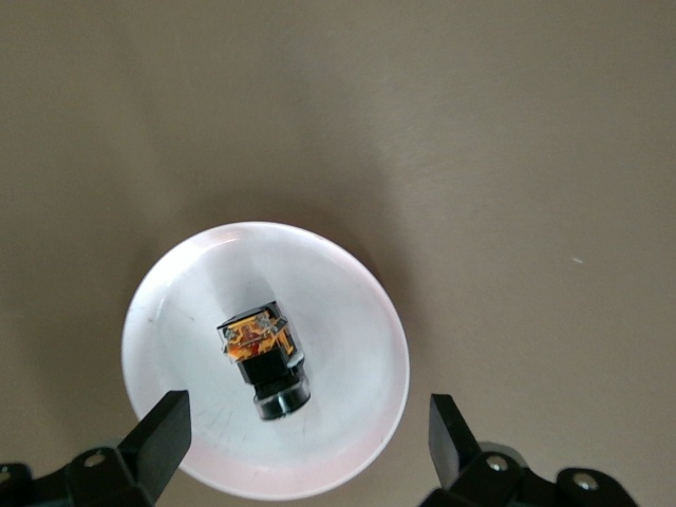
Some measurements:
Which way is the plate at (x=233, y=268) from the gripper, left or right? Left!
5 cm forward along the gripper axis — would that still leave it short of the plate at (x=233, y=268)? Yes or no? Yes.
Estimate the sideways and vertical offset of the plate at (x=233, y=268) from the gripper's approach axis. Left by 5.6 cm and up by 4.0 cm.
